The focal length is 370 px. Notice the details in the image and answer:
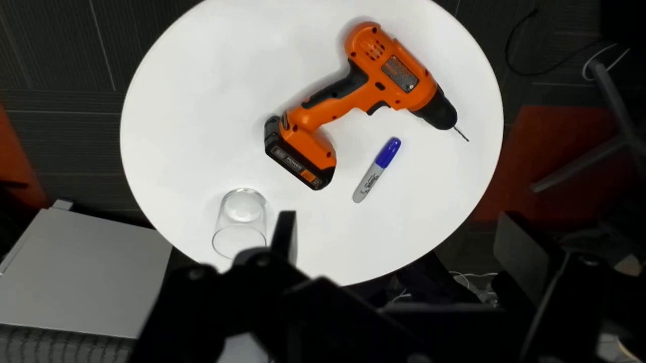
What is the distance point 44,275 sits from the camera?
120.2 centimetres

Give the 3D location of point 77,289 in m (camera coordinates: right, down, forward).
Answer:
(-0.815, 0.354, 1.219)

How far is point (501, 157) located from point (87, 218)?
1.727 metres

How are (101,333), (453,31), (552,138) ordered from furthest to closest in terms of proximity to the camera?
(552,138), (101,333), (453,31)

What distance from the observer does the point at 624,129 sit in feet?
4.845

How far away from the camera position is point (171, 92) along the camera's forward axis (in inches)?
19.65

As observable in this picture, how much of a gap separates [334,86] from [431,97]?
0.125m

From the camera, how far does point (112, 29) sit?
1.118 m

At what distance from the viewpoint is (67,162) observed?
1.366m

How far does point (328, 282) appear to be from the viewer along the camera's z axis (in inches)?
3.82

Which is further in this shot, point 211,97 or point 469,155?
point 469,155

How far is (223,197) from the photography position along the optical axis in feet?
2.021

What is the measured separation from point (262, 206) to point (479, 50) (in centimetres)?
40.4

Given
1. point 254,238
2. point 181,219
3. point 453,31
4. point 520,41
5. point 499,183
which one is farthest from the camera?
point 499,183

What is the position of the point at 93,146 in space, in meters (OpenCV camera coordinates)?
(-0.840, -0.130, 1.341)

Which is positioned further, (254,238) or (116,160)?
(116,160)

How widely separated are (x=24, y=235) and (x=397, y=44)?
142.9cm

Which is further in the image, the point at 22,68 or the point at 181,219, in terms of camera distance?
the point at 22,68

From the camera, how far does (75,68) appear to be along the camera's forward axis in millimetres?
1173

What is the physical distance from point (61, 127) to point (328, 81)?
120.2 cm

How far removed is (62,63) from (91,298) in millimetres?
761

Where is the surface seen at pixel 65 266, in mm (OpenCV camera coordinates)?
(-878, 286, 1252)

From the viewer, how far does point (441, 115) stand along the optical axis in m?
0.500
